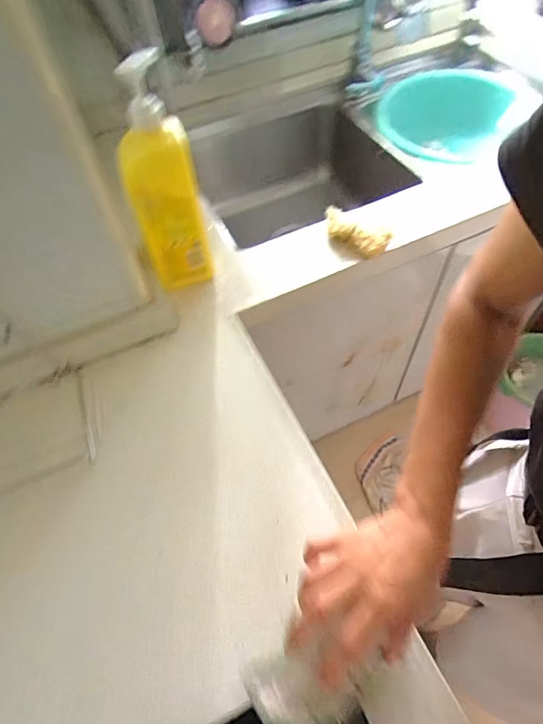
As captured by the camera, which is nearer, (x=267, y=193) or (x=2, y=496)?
(x=2, y=496)

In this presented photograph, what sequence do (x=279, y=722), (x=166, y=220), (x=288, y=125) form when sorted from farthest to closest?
(x=288, y=125) > (x=166, y=220) > (x=279, y=722)

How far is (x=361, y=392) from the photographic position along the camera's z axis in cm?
114.7

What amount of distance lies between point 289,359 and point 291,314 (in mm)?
166

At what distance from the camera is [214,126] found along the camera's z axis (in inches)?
36.17

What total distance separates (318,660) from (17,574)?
1.030 feet

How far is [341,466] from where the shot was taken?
1.264 meters

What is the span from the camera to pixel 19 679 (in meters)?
0.382

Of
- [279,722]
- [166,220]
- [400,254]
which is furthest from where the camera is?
[400,254]

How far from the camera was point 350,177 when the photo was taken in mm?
1118

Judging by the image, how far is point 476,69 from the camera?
0.985 metres

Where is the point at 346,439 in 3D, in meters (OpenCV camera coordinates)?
(0.231, 0.241, 1.288)

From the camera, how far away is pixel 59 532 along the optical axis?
17.55 inches

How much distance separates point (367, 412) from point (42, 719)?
104.5cm

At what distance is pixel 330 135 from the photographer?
1054 mm

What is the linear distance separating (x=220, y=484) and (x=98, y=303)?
274 mm

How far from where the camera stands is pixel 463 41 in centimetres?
98.6

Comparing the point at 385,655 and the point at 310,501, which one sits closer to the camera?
the point at 385,655

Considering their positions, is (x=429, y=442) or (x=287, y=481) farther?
(x=287, y=481)

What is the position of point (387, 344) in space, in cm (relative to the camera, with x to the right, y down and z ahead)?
(26.5, -4.0, 95.4)

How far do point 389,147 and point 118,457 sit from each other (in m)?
0.769

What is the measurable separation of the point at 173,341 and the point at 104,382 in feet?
0.344

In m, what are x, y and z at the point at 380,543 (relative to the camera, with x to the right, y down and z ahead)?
(0.092, 0.153, 0.351)
